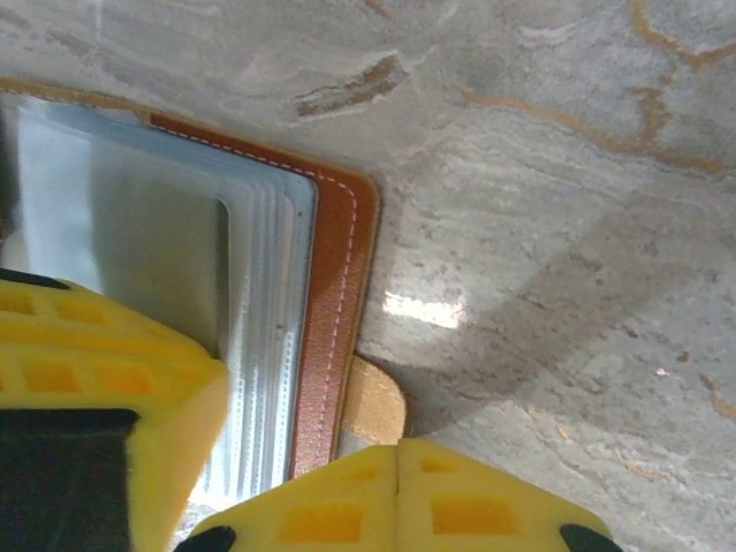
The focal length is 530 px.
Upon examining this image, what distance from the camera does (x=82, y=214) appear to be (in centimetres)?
12.4

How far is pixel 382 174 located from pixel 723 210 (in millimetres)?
58

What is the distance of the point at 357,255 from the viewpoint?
0.350 ft

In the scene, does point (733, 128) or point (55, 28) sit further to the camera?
point (55, 28)

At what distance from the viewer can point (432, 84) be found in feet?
0.300

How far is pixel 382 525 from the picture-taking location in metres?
0.064

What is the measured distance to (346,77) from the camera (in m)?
0.098

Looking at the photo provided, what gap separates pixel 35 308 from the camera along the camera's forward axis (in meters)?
0.105

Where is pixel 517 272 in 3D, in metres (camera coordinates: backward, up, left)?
(-0.097, 0.001, -0.028)

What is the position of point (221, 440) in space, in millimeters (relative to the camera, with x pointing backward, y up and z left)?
(-132, -41, 36)

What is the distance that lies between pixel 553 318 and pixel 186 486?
0.076 metres

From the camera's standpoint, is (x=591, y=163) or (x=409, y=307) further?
(x=409, y=307)

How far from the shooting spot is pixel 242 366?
120 mm

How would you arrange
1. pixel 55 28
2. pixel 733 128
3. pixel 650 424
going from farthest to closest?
pixel 55 28 → pixel 650 424 → pixel 733 128

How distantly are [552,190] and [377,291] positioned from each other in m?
0.042

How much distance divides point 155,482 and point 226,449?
1.76 inches

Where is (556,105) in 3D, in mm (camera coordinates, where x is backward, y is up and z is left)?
(-84, 28, -31)

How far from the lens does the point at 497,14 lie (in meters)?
0.083

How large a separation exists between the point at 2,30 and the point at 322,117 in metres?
0.094

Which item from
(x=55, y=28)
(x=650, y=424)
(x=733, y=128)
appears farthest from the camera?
(x=55, y=28)

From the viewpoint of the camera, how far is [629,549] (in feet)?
0.350

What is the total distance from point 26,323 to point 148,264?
28mm

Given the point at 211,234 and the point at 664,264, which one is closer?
the point at 664,264
